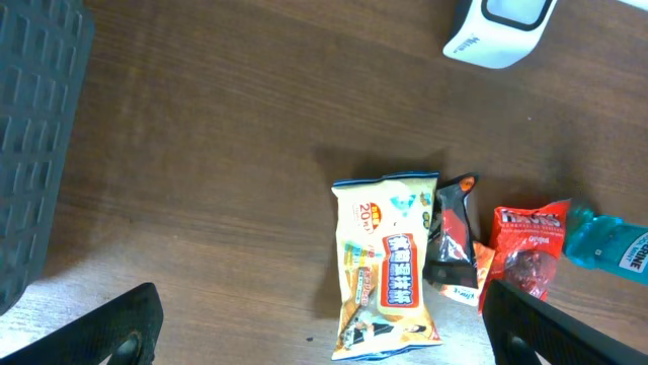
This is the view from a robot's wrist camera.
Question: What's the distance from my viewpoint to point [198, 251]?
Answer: 38.5 centimetres

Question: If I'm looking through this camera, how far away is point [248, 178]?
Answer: 38.6 centimetres

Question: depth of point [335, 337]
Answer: 41.6 centimetres

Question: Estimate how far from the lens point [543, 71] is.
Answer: 42.6 centimetres

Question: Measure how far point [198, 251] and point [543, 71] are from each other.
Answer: 49.1 centimetres

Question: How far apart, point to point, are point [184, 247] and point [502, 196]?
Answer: 40.6 centimetres

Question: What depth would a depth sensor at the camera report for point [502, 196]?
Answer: 43.2 centimetres

